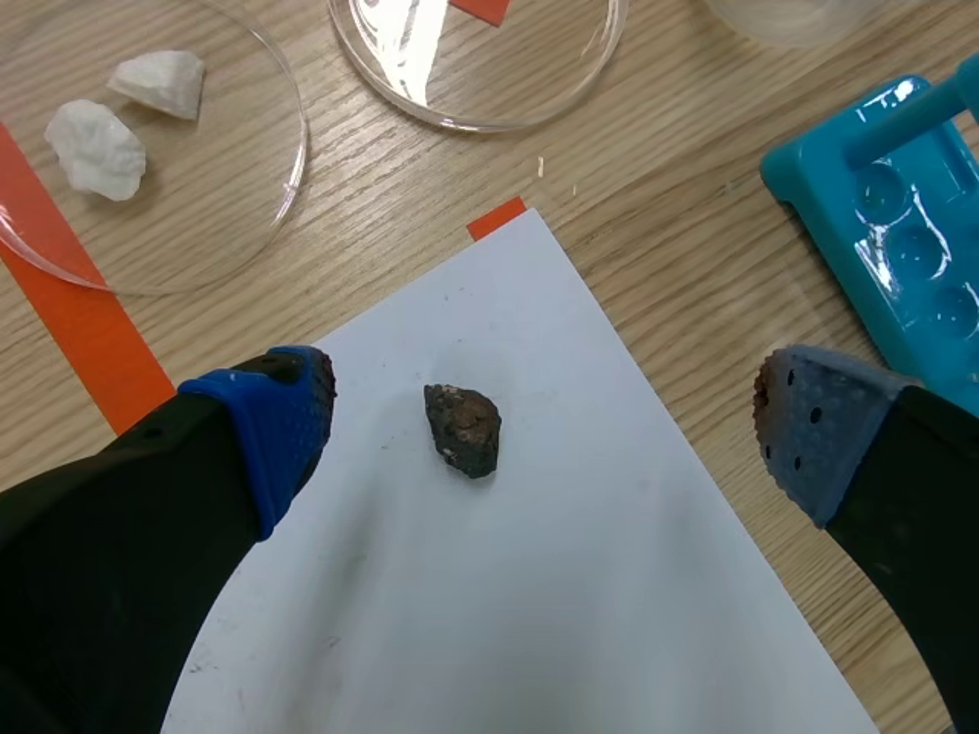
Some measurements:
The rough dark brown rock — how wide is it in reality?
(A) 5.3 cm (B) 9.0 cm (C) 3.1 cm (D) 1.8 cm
D
